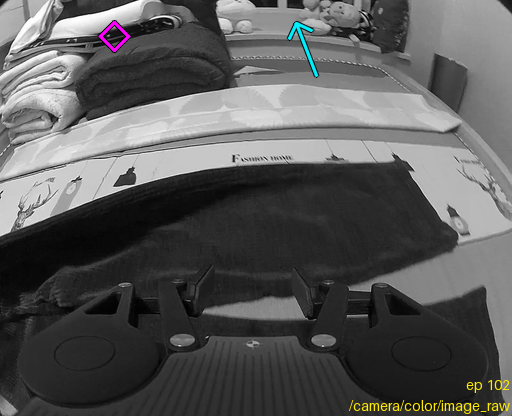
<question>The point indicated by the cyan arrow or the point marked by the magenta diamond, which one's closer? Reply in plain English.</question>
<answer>The point marked by the magenta diamond is closest.</answer>
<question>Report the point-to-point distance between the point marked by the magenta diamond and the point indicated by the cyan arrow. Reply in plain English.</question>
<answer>Approximately 130.5 cm.</answer>
